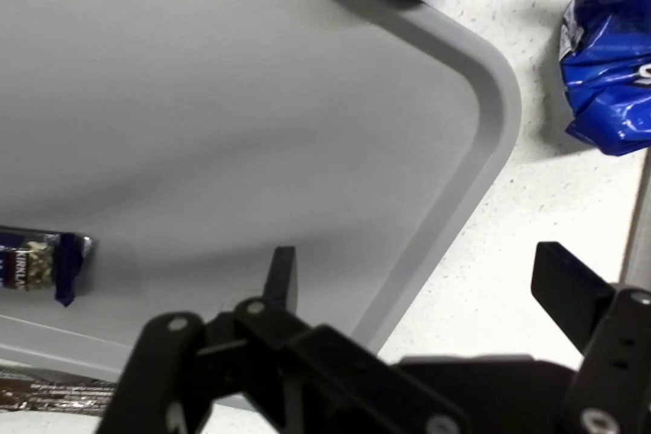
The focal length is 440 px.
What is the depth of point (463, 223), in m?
0.297
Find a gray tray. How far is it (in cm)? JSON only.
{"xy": [209, 130], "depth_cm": 25.9}
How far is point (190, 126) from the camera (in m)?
0.256
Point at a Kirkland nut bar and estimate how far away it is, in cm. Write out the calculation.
Location: (13, 258)
Endpoints: (6, 287), (18, 228)
Size in pixels = √((18 − 6)² + (287 − 228)²) = 60 px
True size ≈ 3.5 cm
Distance = focal length × true size / size in pixels = 440 × 3.5 / 60 = 25.7 cm
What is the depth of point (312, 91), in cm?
25.9
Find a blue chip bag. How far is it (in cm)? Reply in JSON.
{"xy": [635, 43], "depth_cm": 22.7}
